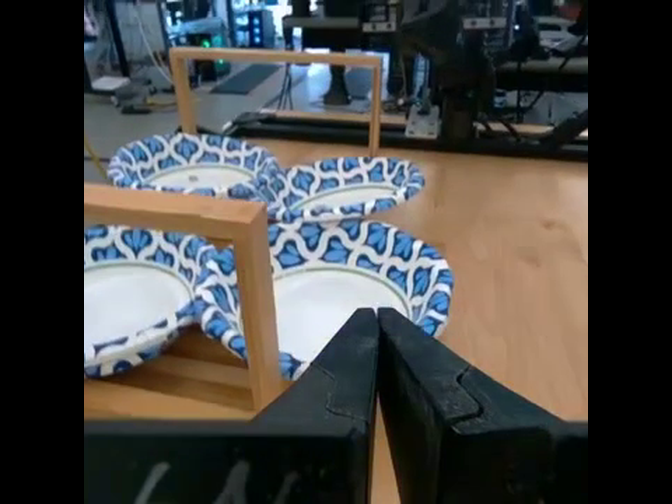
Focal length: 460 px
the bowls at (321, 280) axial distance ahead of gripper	0.262 m.
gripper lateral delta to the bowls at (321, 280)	Left by 0.026 m.
